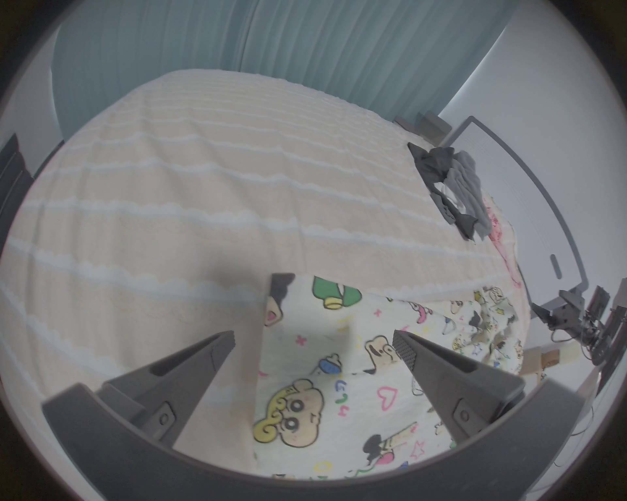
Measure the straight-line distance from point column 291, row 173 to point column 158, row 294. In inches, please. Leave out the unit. 8.5
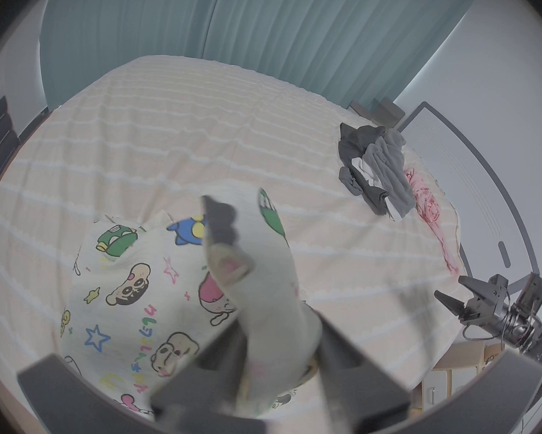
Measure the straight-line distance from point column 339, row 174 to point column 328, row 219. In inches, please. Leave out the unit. 7.2
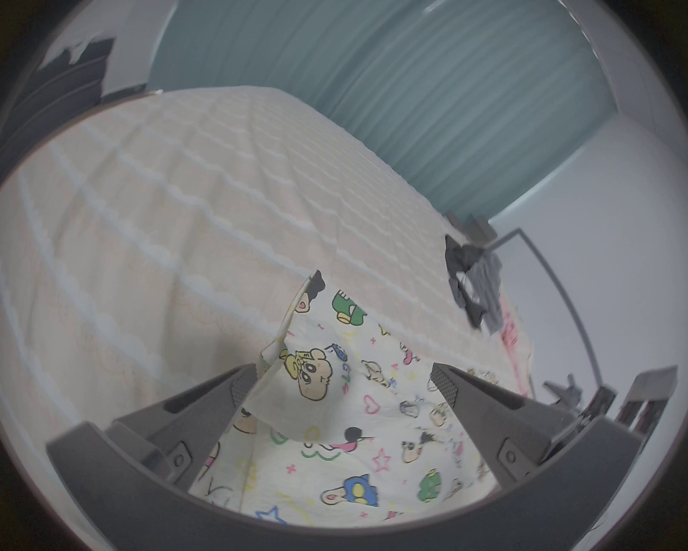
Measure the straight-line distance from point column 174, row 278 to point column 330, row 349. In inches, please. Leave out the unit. 6.0
